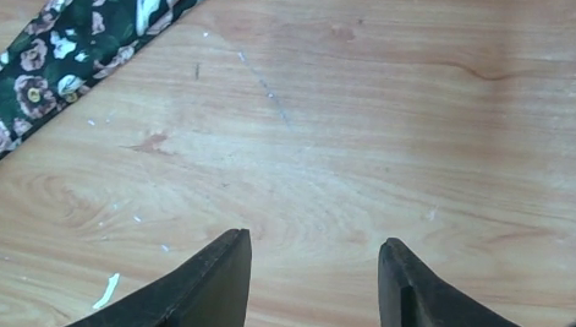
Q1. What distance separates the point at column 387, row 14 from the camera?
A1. 20.7 cm

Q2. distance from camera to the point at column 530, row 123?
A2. 19.7 cm

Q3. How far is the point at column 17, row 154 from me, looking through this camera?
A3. 30.3 cm

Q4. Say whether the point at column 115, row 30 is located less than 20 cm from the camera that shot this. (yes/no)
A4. No

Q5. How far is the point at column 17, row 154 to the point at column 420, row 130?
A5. 22.2 cm

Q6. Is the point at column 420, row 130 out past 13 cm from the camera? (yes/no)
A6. Yes

